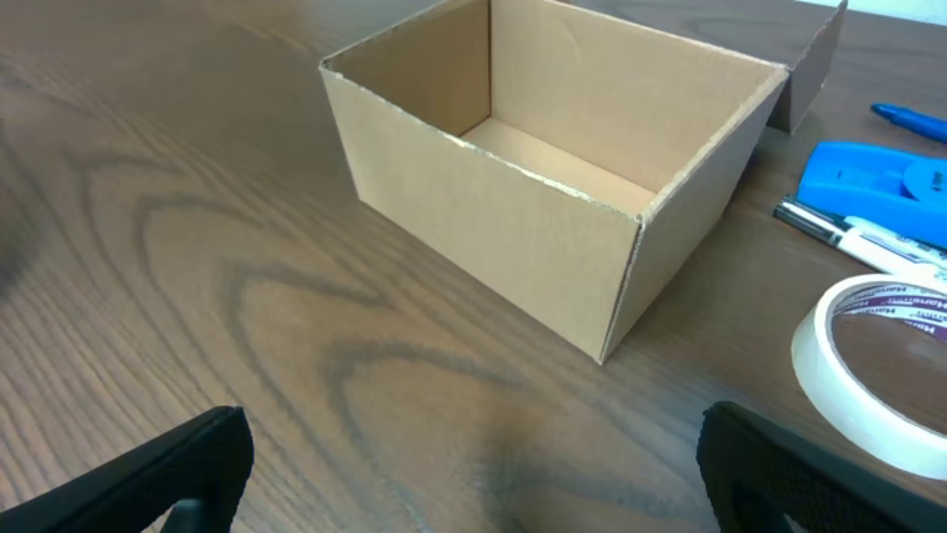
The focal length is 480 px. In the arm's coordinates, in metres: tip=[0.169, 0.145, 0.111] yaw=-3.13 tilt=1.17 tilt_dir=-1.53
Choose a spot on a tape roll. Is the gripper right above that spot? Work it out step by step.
Tape roll: at (895, 296)
Spot straight below the gripper: below the image
Error right in the image: about 0.204 m
Error up in the image: about 0.111 m
Image right, in the arm's axes = (cos(yaw), sin(yaw)) = (cos(-3.13), sin(-3.13)) = (-1.000, -0.012)
Image up, in the arm's axes = (-sin(yaw), cos(yaw)) = (0.012, -1.000)
Move = error right * image right + error up * image up = 0.204 * (-1.000, -0.012) + 0.111 * (0.012, -1.000) = (-0.203, -0.113) m
New position = tip + move = (0.169, 0.145) + (-0.203, -0.113) = (-0.034, 0.032) m
Length of the move = sqrt((-0.203)^2 + (-0.113)^2) = 0.232 m
Lined up (within 0.02 m)? 0.232 >= 0.02, so no
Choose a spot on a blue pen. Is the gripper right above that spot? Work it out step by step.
Blue pen: at (912, 123)
Spot straight below the gripper: below the image
Error right in the image: about 0.307 m
Error up in the image: about 0.265 m
Image right, in the arm's axes = (cos(yaw), sin(yaw)) = (cos(-3.13), sin(-3.13)) = (-1.000, -0.012)
Image up, in the arm's axes = (-sin(yaw), cos(yaw)) = (0.012, -1.000)
Move = error right * image right + error up * image up = 0.307 * (-1.000, -0.012) + 0.265 * (0.012, -1.000) = (-0.304, -0.269) m
New position = tip + move = (0.169, 0.145) + (-0.304, -0.269) = (-0.135, -0.124) m
Length of the move = sqrt((-0.304)^2 + (-0.269)^2) = 0.406 m
Lined up (within 0.02 m)? 0.406 >= 0.02, so no
